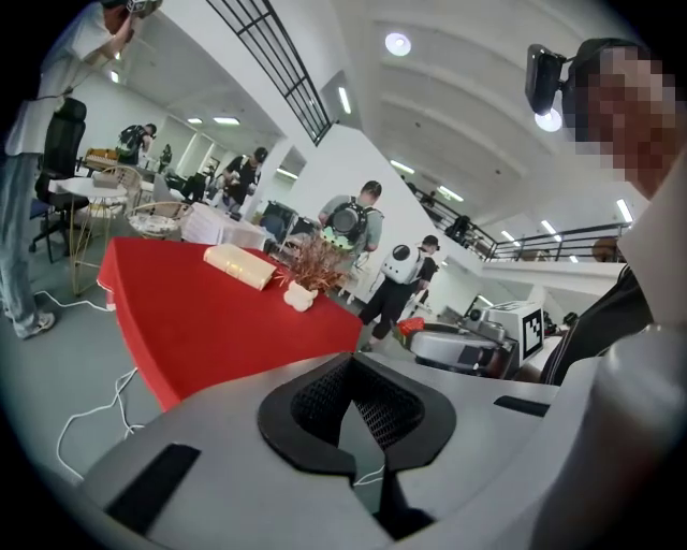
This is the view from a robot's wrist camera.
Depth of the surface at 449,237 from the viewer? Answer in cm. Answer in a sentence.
The range from the camera to the surface at 449,237 is 429.4 cm.

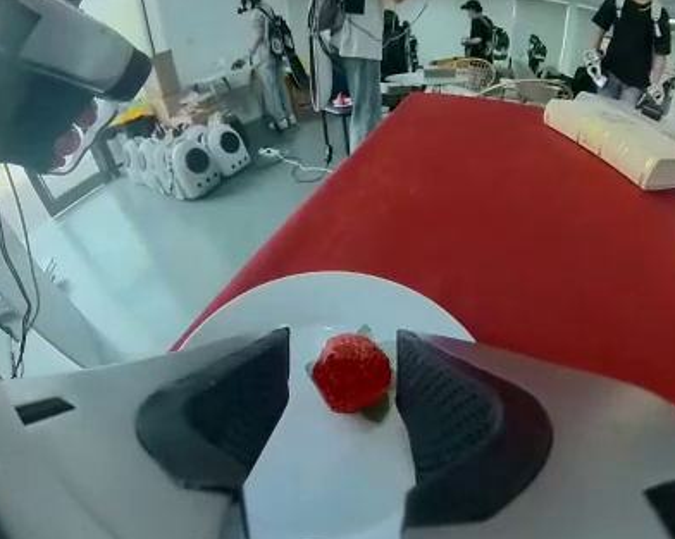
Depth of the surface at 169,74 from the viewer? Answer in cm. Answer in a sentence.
The range from the camera to the surface at 169,74 is 182.6 cm.

